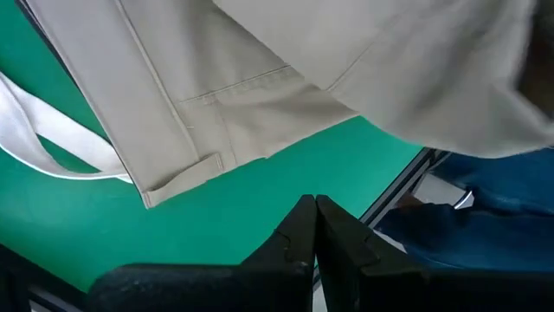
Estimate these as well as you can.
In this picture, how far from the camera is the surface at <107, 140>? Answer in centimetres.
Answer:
23.8 centimetres
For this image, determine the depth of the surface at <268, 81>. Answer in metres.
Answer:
0.251 metres
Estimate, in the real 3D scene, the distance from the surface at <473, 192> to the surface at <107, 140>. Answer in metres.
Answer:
0.629 metres
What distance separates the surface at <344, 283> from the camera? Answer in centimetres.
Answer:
6.4 centimetres
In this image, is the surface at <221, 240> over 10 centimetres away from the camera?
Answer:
yes
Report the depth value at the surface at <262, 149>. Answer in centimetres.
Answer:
26.7 centimetres
